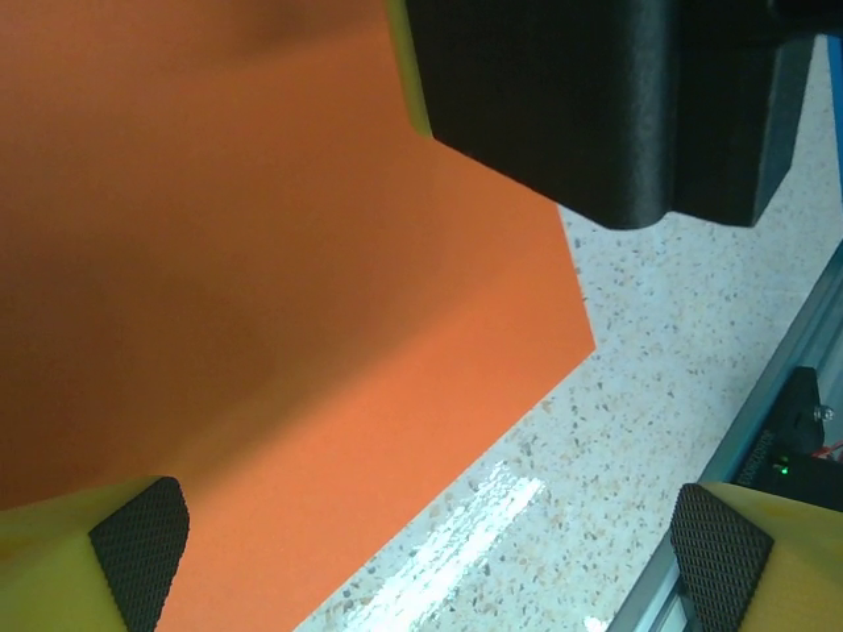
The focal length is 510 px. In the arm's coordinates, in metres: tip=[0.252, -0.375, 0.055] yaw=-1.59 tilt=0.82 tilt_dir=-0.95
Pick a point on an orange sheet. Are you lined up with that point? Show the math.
Orange sheet: pixel (279, 303)
Where the gripper would land, going straight down: (313, 450)
Error right in the image: about -0.010 m
Error up in the image: about 0.037 m
Image right, in the arm's axes = (cos(yaw), sin(yaw)) = (cos(-1.59), sin(-1.59)) = (-0.019, -1.000)
Image up, in the arm's axes = (-sin(yaw), cos(yaw)) = (1.000, -0.019)
Move = error right * image right + error up * image up = -0.010 * (-0.019, -1.000) + 0.037 * (1.000, -0.019) = (0.037, 0.009) m
New position = tip + move = (0.252, -0.375) + (0.037, 0.009) = (0.289, -0.366) m
Distance to move = sqrt(0.037^2 + 0.009^2) = 0.038 m
Lined up (within 0.02 m)? 0.038 >= 0.02, so no
